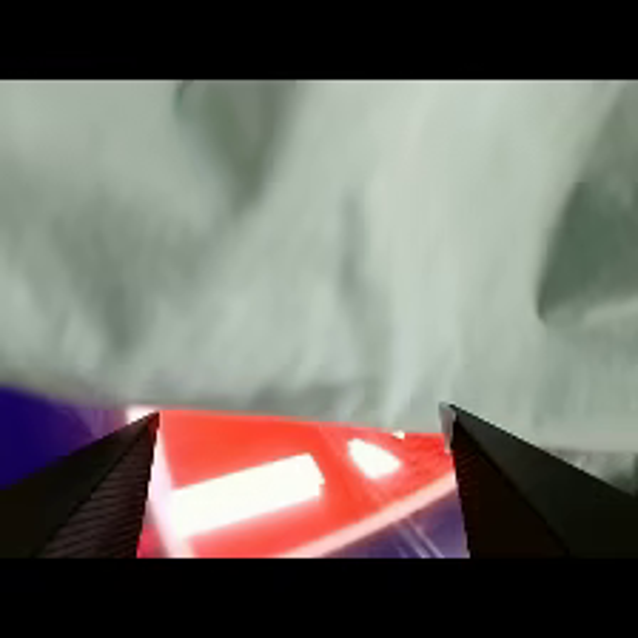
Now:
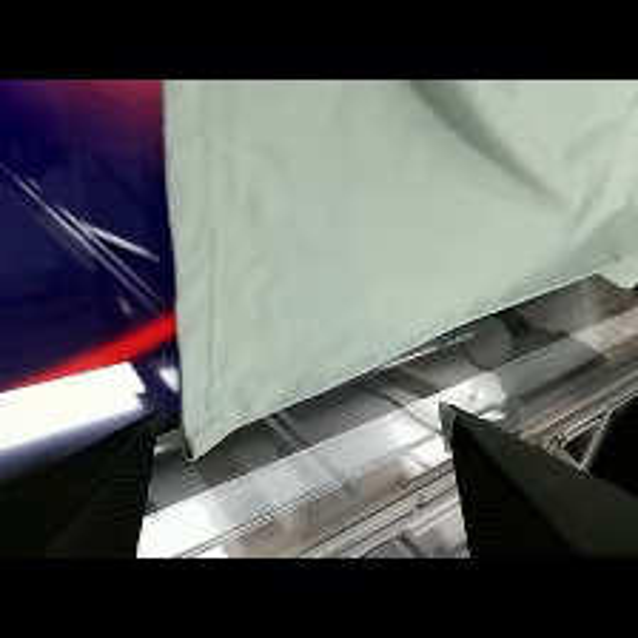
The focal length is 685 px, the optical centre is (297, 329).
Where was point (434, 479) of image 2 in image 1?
out of view
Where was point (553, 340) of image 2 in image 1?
out of view
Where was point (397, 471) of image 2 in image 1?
out of view
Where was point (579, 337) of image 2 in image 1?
out of view
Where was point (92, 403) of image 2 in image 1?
out of view
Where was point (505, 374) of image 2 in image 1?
out of view
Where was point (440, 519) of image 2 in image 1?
out of view
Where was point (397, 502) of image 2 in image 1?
out of view
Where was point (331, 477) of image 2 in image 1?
out of view
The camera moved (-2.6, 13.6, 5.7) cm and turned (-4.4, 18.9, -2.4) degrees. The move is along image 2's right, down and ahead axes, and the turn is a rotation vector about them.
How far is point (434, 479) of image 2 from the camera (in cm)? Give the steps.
Same point in image 1: out of view, so can't triangulate
Depth by eye ≈ 48.8 cm
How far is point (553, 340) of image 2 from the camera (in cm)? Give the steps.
Same point in image 1: out of view, so can't triangulate
Depth by eye ≈ 50.5 cm
